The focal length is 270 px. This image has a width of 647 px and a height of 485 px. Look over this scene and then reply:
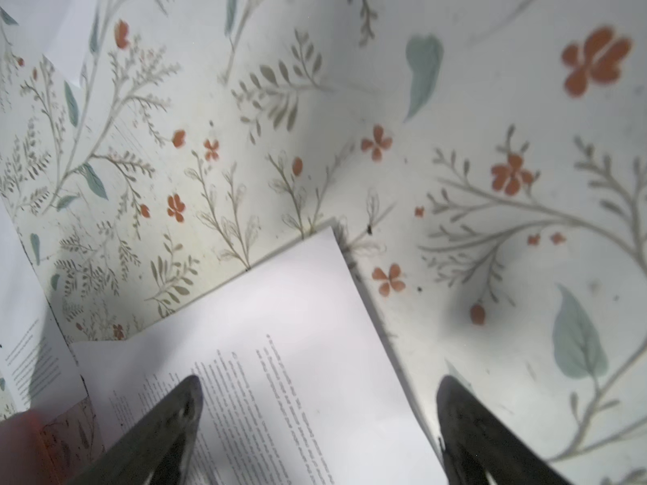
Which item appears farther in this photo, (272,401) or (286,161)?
(272,401)

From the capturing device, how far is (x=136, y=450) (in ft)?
0.206

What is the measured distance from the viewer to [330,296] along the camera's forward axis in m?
0.134

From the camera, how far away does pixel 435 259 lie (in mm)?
111

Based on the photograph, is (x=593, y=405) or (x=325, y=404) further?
(x=325, y=404)

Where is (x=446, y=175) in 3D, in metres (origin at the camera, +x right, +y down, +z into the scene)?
(0.047, -0.024, 0.104)

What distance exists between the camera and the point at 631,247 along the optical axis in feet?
0.283

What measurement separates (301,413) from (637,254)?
0.156 metres

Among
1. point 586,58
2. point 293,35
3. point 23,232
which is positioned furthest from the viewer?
point 23,232

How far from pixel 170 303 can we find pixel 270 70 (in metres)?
0.153

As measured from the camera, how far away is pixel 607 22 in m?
0.080

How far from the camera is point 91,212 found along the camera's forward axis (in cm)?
21.1

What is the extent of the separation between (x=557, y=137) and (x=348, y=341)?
0.110m

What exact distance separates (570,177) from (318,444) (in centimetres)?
16.3

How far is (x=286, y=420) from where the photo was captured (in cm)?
16.1

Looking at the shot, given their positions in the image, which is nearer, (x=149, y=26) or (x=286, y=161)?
(x=286, y=161)

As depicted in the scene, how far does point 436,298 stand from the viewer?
4.47 inches

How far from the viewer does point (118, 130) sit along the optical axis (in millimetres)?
181

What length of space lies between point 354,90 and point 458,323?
100 mm

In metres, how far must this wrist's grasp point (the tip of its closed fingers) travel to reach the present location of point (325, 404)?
0.061

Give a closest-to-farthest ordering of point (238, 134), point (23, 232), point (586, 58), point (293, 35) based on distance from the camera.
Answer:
point (586, 58), point (293, 35), point (238, 134), point (23, 232)

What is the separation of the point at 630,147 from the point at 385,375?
4.57 inches

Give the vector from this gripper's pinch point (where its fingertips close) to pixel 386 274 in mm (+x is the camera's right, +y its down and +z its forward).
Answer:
(30, -35, 25)

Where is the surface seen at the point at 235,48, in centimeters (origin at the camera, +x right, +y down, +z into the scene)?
(-4.4, -9.1, 13.3)

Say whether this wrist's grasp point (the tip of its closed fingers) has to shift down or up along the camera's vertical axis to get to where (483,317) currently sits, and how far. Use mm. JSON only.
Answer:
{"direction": "up", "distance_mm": 21}

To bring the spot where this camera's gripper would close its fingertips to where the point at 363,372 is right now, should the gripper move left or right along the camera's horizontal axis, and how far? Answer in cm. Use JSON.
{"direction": "right", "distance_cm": 2.1}

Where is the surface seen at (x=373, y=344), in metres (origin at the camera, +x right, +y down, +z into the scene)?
(0.023, 0.045, 0.129)
